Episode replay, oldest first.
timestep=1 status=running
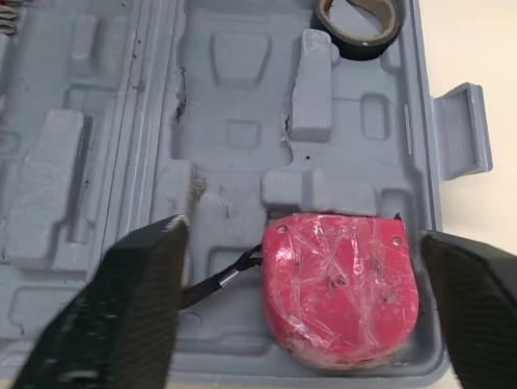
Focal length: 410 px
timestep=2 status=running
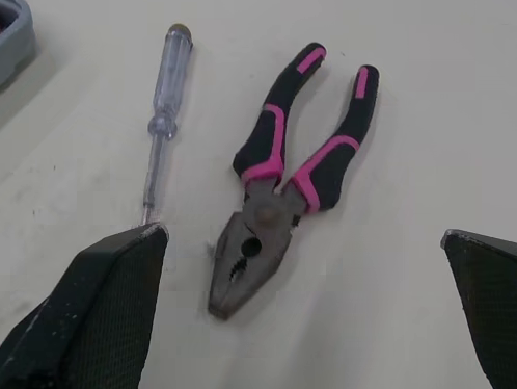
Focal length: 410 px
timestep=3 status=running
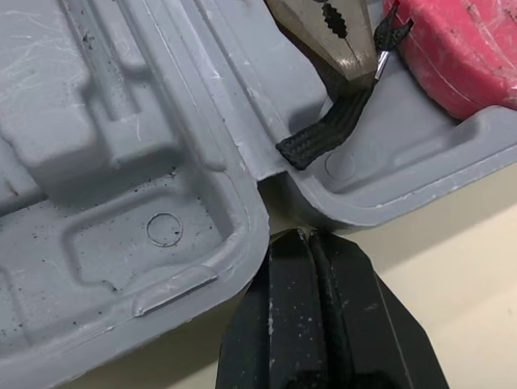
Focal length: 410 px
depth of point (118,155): 82 millimetres
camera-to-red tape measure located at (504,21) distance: 105 millimetres
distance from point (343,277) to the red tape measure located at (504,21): 85 millimetres
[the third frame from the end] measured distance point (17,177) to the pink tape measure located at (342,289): 136 millimetres
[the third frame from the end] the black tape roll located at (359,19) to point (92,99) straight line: 135 millimetres
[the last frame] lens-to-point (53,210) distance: 88 millimetres
